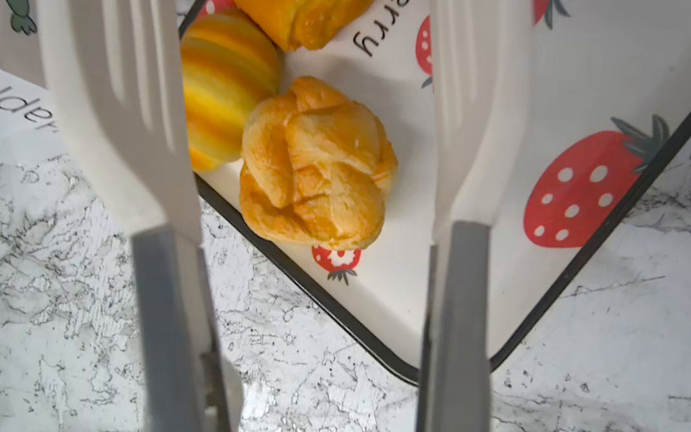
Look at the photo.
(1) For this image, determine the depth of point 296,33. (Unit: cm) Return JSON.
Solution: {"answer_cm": 24.4}
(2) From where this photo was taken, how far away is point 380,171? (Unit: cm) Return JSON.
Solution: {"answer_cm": 22.3}
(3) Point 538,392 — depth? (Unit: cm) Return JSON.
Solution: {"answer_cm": 23.3}
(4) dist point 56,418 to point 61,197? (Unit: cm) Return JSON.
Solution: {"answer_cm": 15.1}
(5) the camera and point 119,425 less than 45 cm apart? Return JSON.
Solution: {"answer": true}
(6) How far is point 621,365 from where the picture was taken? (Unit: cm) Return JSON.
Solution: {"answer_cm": 22.5}
